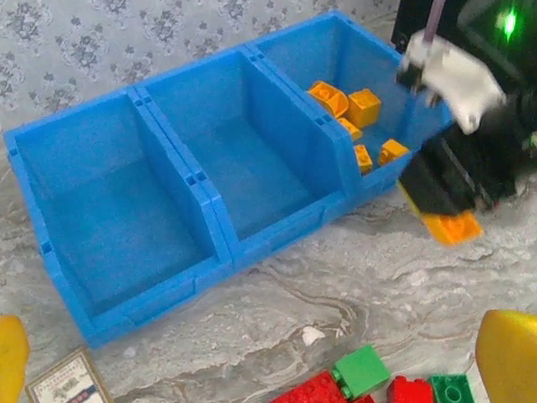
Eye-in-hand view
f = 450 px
Work out the camera-relative left/right, up/down and forward/back move that takes the smaller green brick located at [360, 372] to the spot where the blue tray located at [174, 180] is.
A) right by 17.6 centimetres, up by 16.5 centimetres, forward by 9.4 centimetres B) right by 17.6 centimetres, down by 16.5 centimetres, forward by 9.4 centimetres C) left by 17.6 centimetres, up by 16.5 centimetres, forward by 9.4 centimetres D) left by 17.6 centimetres, down by 16.5 centimetres, forward by 9.4 centimetres
Answer:
C
is the smaller green brick located at [360, 372] less than 10 centimetres across
A) No B) Yes
Answer:
B
